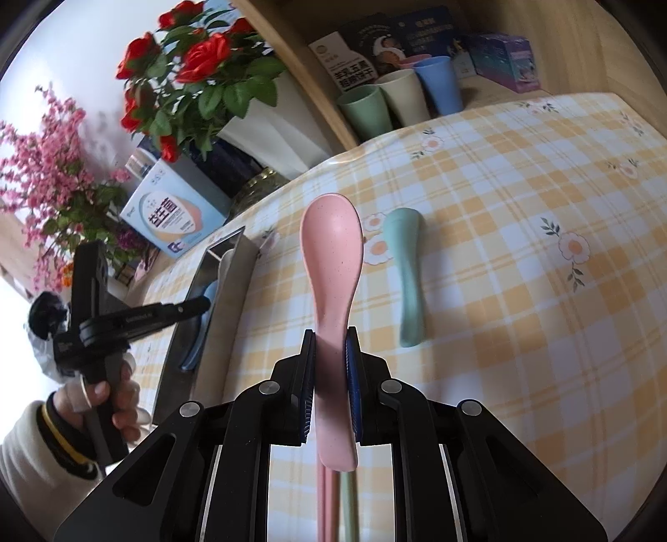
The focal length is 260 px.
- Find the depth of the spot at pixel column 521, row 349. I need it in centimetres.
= 12.5
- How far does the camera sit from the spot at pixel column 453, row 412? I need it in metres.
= 0.067
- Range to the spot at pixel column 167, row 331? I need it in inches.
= 15.9
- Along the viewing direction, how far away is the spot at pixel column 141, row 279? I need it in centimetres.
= 90.4
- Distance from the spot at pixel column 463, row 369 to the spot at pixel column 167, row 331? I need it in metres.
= 0.467
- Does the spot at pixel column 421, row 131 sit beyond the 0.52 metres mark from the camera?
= no
